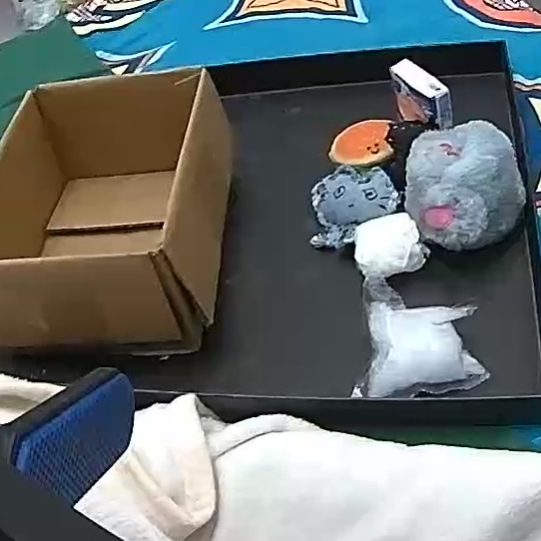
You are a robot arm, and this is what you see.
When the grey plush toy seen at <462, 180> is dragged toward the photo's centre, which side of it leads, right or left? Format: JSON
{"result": "left"}
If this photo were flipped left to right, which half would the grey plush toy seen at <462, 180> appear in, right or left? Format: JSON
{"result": "left"}
